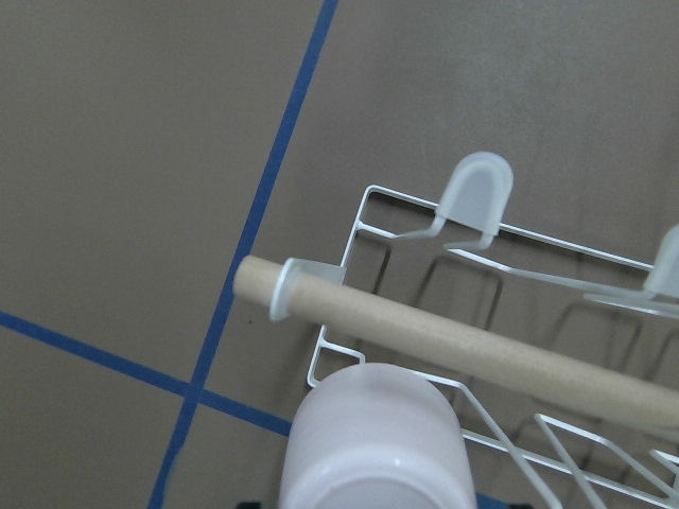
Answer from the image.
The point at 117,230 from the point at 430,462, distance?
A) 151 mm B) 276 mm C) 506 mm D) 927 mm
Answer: B
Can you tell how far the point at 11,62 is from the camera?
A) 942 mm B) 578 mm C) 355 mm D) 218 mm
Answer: C
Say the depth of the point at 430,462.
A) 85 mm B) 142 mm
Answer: B
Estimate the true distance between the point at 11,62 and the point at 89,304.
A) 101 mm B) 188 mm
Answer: B
